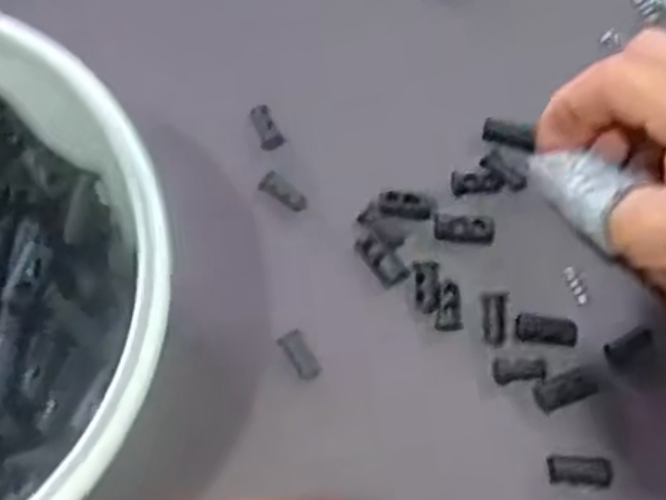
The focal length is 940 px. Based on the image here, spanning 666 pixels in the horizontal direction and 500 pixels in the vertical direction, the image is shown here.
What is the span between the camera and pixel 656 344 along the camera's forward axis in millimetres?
317

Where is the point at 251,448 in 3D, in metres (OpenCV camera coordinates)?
(-0.026, 0.063, 0.301)

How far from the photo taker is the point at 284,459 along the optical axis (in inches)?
11.90

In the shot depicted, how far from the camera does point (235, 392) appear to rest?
0.30 metres

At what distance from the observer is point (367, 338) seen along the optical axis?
313mm

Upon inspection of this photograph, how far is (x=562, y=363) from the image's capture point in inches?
12.32

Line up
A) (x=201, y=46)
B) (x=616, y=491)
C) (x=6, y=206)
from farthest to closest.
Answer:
(x=201, y=46)
(x=616, y=491)
(x=6, y=206)

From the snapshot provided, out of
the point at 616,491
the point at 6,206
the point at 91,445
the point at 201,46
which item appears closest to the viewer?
the point at 91,445

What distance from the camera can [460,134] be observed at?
33.3 centimetres

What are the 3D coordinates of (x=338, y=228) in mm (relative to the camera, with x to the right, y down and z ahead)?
(2, -7, 319)

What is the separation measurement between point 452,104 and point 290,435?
0.423 feet

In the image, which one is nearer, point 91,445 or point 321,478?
point 91,445

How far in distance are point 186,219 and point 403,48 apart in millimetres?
102

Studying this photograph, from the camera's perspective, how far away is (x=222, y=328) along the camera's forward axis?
309mm

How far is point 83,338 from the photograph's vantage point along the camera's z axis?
9.99 inches

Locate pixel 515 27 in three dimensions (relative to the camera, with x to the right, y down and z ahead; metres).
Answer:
(0.068, -0.083, 0.353)

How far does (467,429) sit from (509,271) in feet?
0.18

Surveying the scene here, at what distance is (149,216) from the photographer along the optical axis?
239mm

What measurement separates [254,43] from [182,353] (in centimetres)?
11.6

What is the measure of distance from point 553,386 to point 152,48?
7.13 inches

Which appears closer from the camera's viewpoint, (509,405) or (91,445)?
(91,445)

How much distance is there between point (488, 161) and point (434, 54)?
1.81 inches
